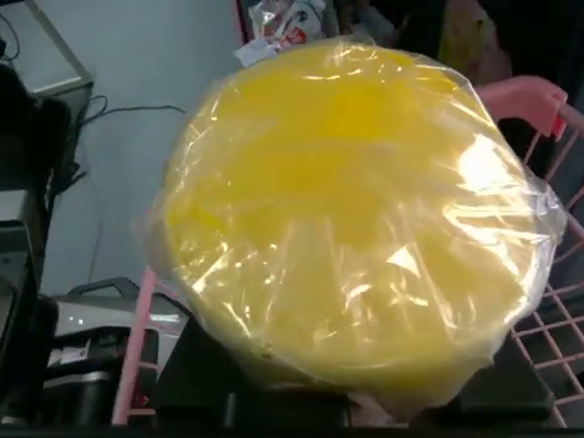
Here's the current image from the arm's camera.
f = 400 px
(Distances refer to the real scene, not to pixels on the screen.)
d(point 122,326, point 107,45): 179.7 centimeters.
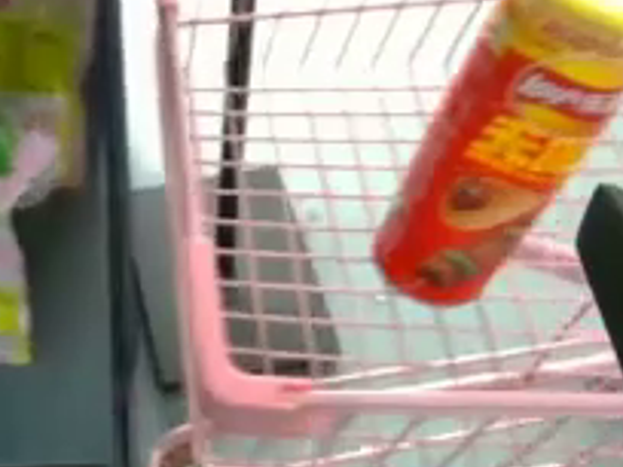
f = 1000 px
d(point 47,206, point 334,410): 37.4 centimeters.
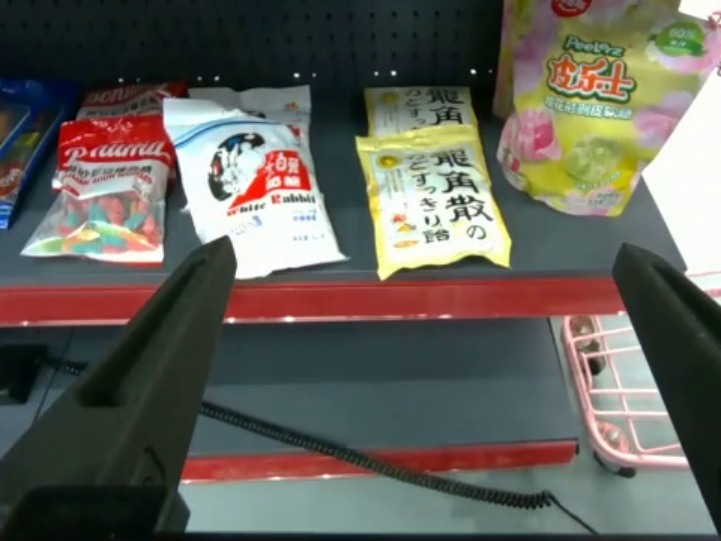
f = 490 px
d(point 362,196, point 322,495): 52.0 centimeters.
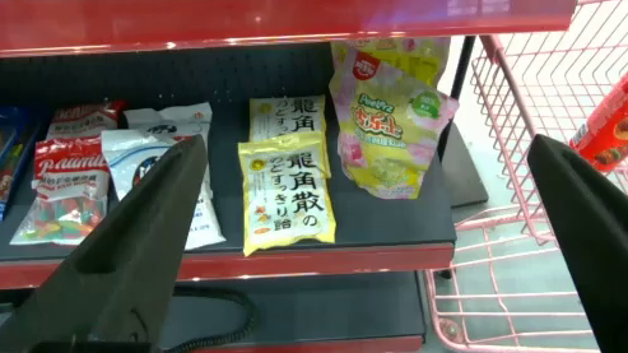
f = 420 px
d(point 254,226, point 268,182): 7.0 centimeters.
